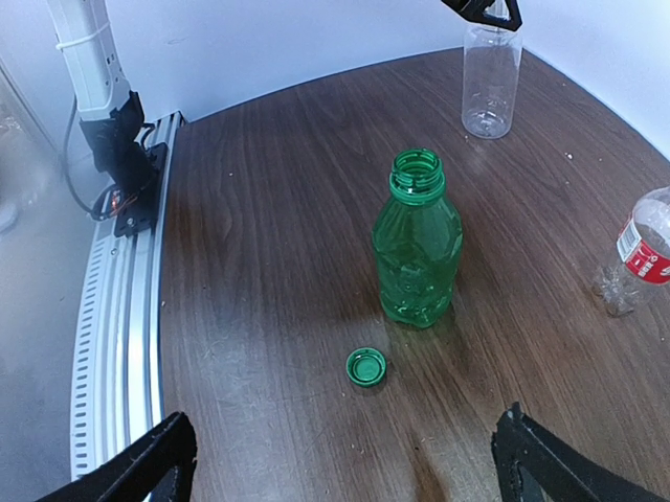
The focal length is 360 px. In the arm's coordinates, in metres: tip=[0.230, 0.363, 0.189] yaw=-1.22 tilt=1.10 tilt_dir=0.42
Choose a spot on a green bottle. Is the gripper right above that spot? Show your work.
Green bottle: at (417, 234)
Going straight down, the gripper lands at: (381, 470)
Gap right in the picture ≈ 0.037 m
Gap up in the picture ≈ 0.118 m
Picture right, in the arm's axes = (cos(yaw), sin(yaw)) = (cos(-1.22), sin(-1.22)) = (0.344, -0.939)
Picture up, in the arm's axes = (-sin(yaw), cos(yaw)) = (0.939, 0.344)
Move = gap right * picture right + gap up * picture up = 0.037 * (0.344, -0.939) + 0.118 * (0.939, 0.344) = (0.124, 0.006) m
New position = tip + move = (0.230, 0.363) + (0.124, 0.006) = (0.354, 0.369) m
Length of the move = sqrt(0.124^2 + 0.006^2) = 0.124 m
Lined up (within 0.02 m)? 0.124 >= 0.02, so no
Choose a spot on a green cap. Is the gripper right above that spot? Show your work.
Green cap: at (366, 363)
Going straight down, the gripper lands at: (381, 470)
Gap right in the picture ≈ -0.007 m
Gap up in the picture ≈ 0.087 m
Picture right, in the arm's axes = (cos(yaw), sin(yaw)) = (cos(-1.22), sin(-1.22)) = (0.344, -0.939)
Picture up, in the arm's axes = (-sin(yaw), cos(yaw)) = (0.939, 0.344)
Move = gap right * picture right + gap up * picture up = -0.007 * (0.344, -0.939) + 0.087 * (0.939, 0.344) = (0.079, 0.037) m
New position = tip + move = (0.230, 0.363) + (0.079, 0.037) = (0.309, 0.400) m
Length of the move = sqrt(0.079^2 + 0.037^2) = 0.087 m
Lined up (within 0.02 m)? 0.087 >= 0.02, so no
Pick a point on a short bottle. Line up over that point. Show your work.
Short bottle: at (633, 272)
Going straight down, the gripper lands at: (381, 470)
Gap right in the picture ≈ 0.212 m
Gap up in the picture ≈ 0.098 m
Picture right, in the arm's axes = (cos(yaw), sin(yaw)) = (cos(-1.22), sin(-1.22)) = (0.344, -0.939)
Picture up, in the arm's axes = (-sin(yaw), cos(yaw)) = (0.939, 0.344)
Move = gap right * picture right + gap up * picture up = 0.212 * (0.344, -0.939) + 0.098 * (0.939, 0.344) = (0.165, -0.165) m
New position = tip + move = (0.230, 0.363) + (0.165, -0.165) = (0.395, 0.198) m
Length of the move = sqrt(0.165^2 + (-0.165)^2) = 0.233 m
Lined up before moving (within 0.02 m)? 0.233 >= 0.02, so no
